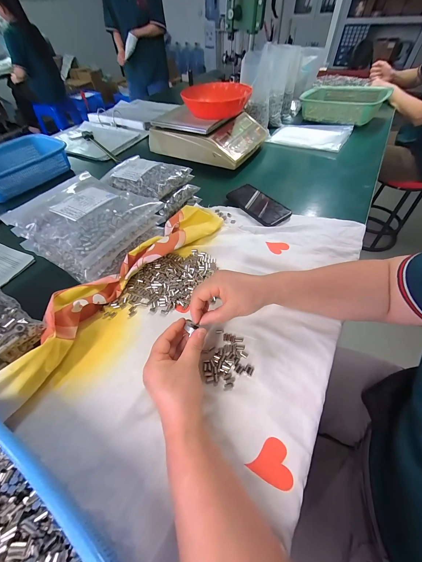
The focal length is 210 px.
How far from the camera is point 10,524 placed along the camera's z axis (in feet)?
0.60

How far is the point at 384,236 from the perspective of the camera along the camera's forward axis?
4.587ft

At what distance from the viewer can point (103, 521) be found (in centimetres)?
21.4

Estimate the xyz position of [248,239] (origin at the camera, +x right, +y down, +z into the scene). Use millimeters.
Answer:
(81, -90, 465)

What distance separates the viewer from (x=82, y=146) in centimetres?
81.9

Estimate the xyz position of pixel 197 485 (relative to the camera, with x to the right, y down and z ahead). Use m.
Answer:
(-0.012, 0.179, 0.186)

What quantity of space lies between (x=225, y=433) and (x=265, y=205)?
0.46 m

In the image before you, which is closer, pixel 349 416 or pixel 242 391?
pixel 242 391

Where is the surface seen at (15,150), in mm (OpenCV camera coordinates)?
(-656, -437, 726)

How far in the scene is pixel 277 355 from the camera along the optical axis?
0.31 meters

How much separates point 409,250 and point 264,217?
1906 millimetres

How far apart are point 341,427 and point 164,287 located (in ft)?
1.35

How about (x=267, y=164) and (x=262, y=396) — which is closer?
(x=262, y=396)

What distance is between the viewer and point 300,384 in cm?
28.5

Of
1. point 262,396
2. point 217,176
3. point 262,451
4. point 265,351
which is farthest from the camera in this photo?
point 217,176

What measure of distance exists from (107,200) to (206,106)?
1.498ft

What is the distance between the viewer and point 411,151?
1003mm

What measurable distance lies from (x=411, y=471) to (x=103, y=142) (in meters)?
1.13

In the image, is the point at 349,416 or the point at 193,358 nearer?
the point at 193,358

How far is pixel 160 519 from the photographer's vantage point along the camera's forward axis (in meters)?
0.21

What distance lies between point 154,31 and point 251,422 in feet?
7.39

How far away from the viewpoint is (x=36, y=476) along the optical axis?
18.7 cm

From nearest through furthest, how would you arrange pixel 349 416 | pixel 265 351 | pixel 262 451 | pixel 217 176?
pixel 262 451
pixel 265 351
pixel 349 416
pixel 217 176
